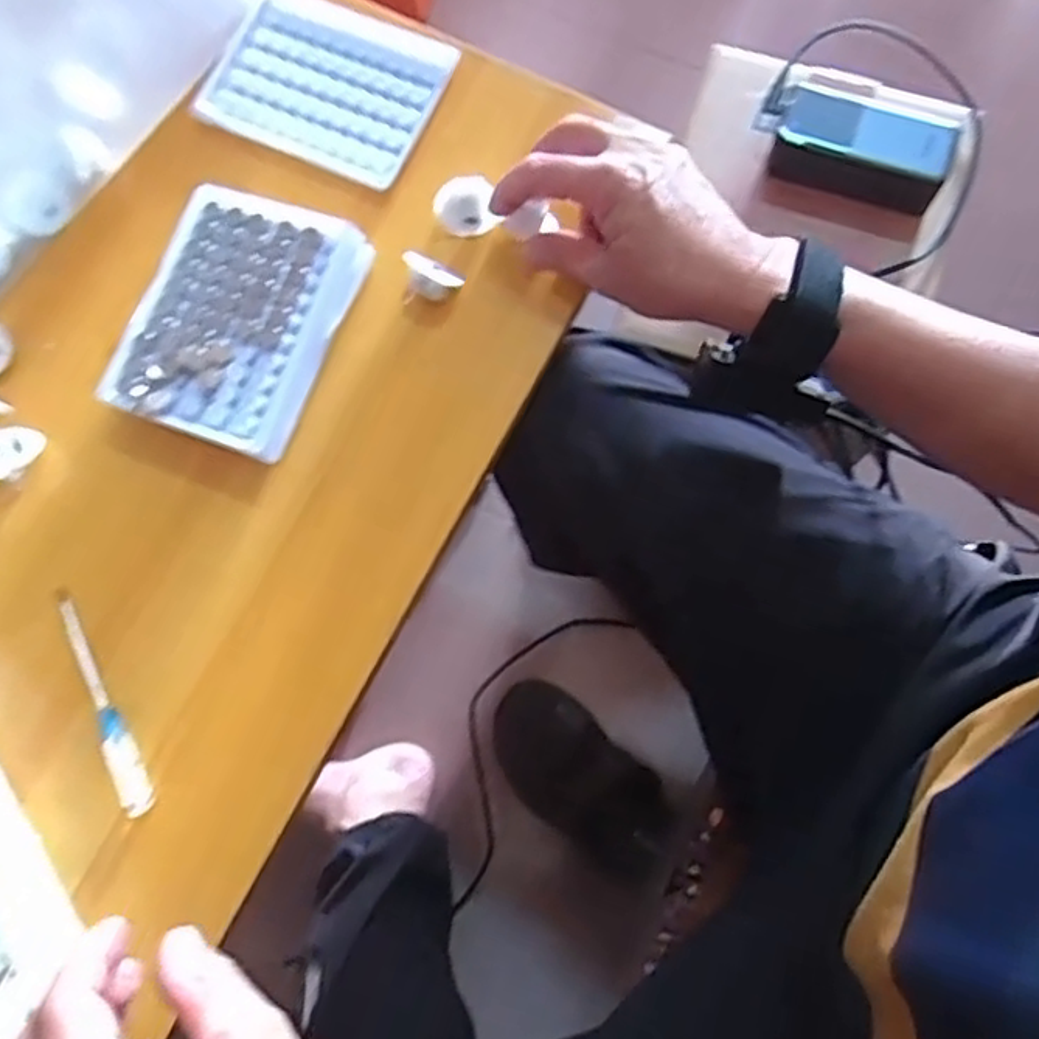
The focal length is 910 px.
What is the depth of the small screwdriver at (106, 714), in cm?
46.7
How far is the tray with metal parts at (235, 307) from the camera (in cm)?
49.5
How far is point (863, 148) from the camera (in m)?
0.685
